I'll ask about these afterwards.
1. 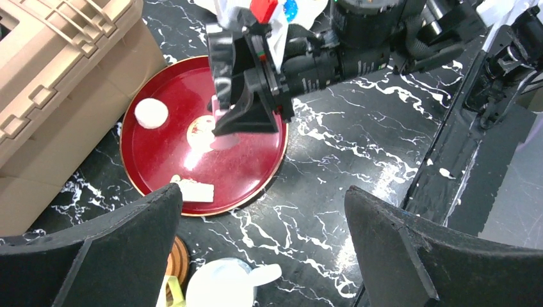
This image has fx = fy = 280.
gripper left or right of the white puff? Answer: right
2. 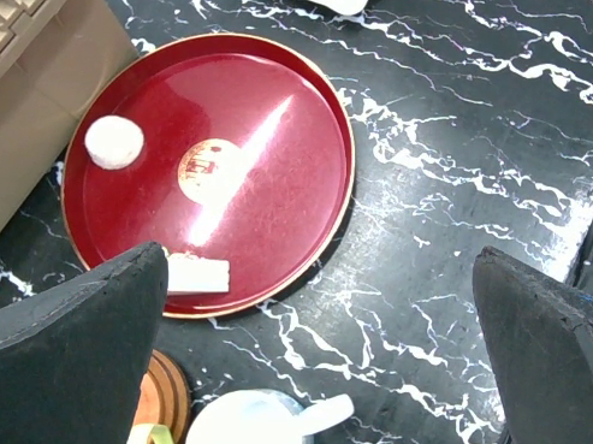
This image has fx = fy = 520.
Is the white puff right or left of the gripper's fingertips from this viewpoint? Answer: left
